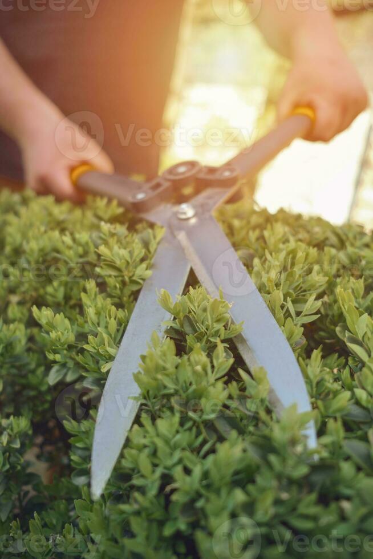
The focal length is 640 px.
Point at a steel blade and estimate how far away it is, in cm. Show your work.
Pixel: (129, 360)
Edges: (93, 497), (173, 239)
Apparent span = sqrt((173 - 93)**2 + (497 - 239)**2) = 270 px
Real span ~ 21.4 cm
Distance = focal length * real span / apparent span = 640 * 21.4 / 270 = 50.7 cm
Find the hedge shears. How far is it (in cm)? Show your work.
Pixel: (211, 270)
Edges: (97, 498), (300, 107)
Apparent span = sqrt((300 - 97)**2 + (498 - 107)**2) = 441 px
Real span ~ 39.1 cm
Distance = focal length * real span / apparent span = 640 * 39.1 / 441 = 56.7 cm
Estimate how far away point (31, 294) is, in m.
0.68
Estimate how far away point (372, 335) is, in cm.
49.9
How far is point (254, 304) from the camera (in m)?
0.53
